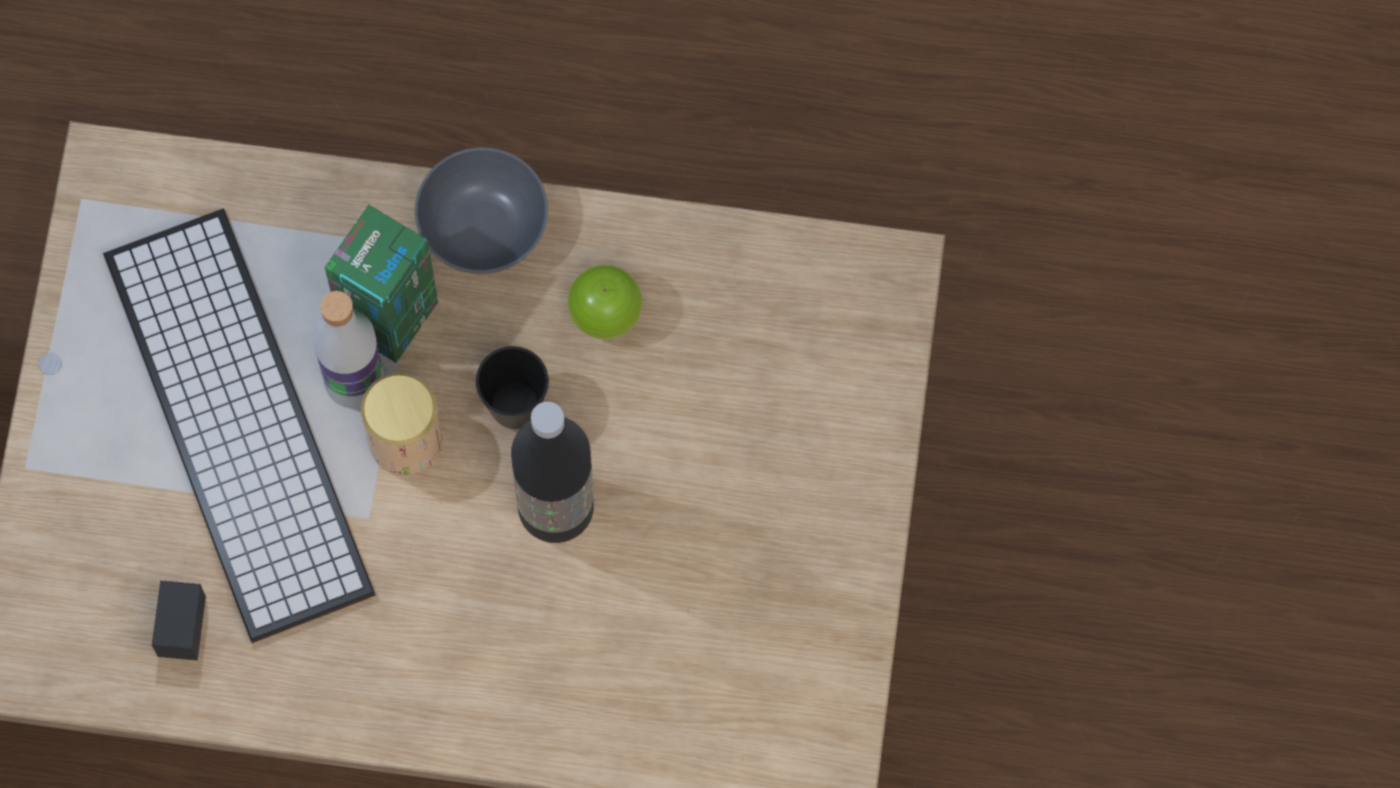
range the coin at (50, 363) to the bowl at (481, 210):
0.46 meters
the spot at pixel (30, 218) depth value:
4.89 meters
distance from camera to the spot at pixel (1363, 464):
4.81 meters
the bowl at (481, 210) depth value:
3.99 meters
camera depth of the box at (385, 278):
3.77 meters
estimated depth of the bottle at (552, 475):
3.69 meters
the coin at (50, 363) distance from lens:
3.94 meters
